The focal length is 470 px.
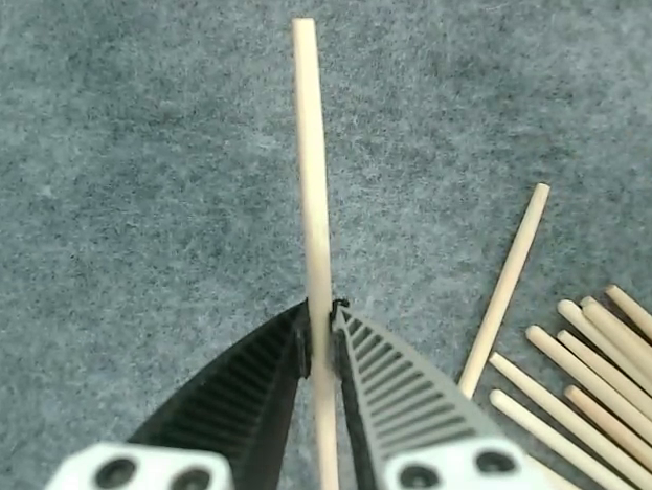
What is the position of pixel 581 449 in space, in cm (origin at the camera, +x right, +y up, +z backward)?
(8.5, -6.8, -15.7)

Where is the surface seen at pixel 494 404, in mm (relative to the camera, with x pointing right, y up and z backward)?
(57, -54, -159)

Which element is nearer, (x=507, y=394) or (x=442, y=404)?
(x=442, y=404)

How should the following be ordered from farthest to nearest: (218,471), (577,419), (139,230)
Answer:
(139,230) → (577,419) → (218,471)

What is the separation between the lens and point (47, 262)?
18.6 centimetres

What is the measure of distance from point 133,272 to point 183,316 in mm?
26

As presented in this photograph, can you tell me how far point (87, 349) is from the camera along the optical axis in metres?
0.182

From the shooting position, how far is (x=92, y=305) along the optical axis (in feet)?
0.599

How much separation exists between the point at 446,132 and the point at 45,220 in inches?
6.19

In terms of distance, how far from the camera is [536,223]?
162 millimetres

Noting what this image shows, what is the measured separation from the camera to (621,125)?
162 mm

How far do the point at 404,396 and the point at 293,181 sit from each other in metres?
0.103

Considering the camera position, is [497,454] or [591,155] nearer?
[497,454]

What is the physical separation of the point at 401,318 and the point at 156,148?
4.44 inches

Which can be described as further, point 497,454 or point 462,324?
point 462,324

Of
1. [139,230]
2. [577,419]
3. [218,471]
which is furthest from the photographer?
[139,230]

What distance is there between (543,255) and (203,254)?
12.2 cm

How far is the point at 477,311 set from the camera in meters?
0.164

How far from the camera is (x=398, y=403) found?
3.52 inches

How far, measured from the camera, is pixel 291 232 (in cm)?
17.4

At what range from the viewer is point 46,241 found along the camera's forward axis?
0.187 meters

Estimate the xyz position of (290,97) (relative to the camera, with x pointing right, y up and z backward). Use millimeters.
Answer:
(-13, 55, -177)

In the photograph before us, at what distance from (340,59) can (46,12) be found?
0.404 ft
